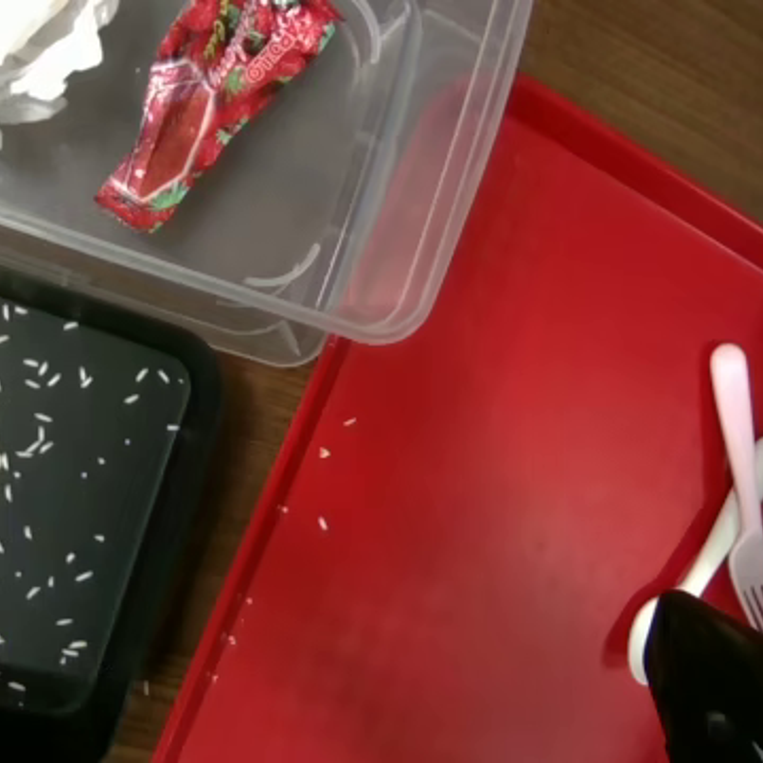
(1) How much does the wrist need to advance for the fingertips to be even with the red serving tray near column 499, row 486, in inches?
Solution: Roughly 8.6 in
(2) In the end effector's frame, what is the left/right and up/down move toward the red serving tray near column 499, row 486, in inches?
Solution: Right: 3.6 in, down: 5.0 in
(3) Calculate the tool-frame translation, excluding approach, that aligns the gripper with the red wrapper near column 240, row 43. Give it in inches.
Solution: Left: 1.3 in, up: 2.9 in
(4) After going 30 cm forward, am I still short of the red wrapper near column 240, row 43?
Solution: No
